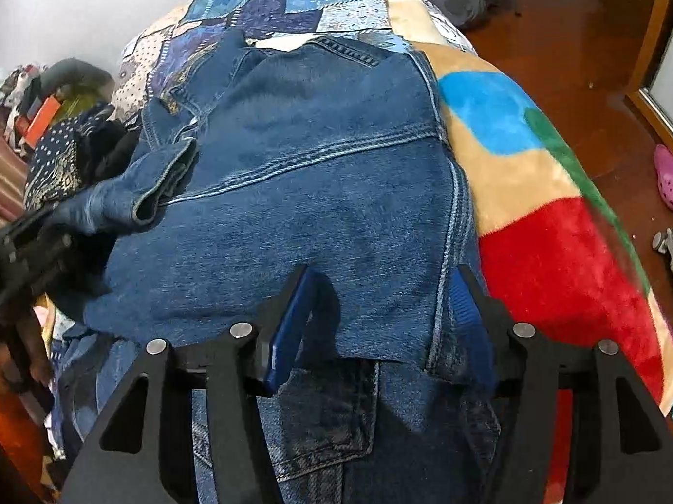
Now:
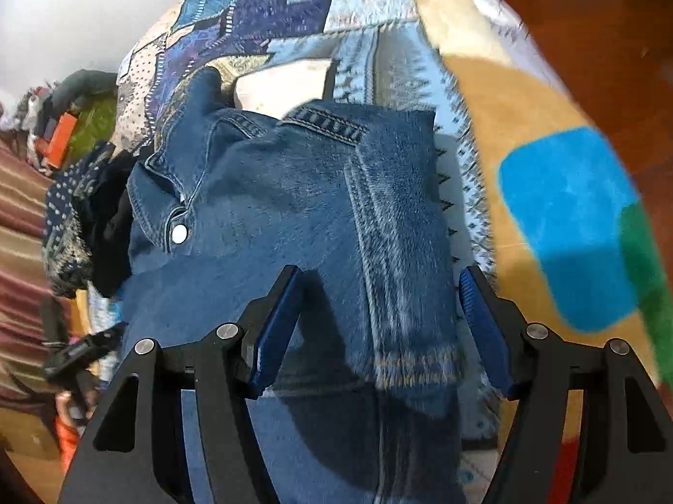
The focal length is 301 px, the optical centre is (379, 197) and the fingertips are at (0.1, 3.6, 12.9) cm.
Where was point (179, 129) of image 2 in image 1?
[207, 67]
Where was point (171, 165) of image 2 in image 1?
[190, 94]
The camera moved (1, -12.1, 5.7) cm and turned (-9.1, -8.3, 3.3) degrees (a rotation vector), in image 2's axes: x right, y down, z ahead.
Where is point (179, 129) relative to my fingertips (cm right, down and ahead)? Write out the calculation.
Match in image 1: (207, 67)
Lens distortion: too large to triangulate
Estimated depth: about 20.9 cm
Right of the camera: about -16.9 cm
Down from the camera: about -5.8 cm
Offset = (right, down, depth) - fingertips = (-16.9, -5.8, 20.9) - (0.1, 3.6, 12.9) = (-17.0, -9.4, 8.0) cm
Is that point where the fingertips would close? no
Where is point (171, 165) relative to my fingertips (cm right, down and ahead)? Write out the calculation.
Match in image 1: (190, 94)
Lens distortion: too large to triangulate
Estimated depth: about 22.7 cm
Right of the camera: about -19.1 cm
Down from the camera: about -3.0 cm
Offset = (right, down, depth) - fingertips = (-19.1, -3.0, 22.7) - (0.1, 3.6, 12.9) = (-19.2, -6.6, 9.8) cm
Is that point where the fingertips would close? no
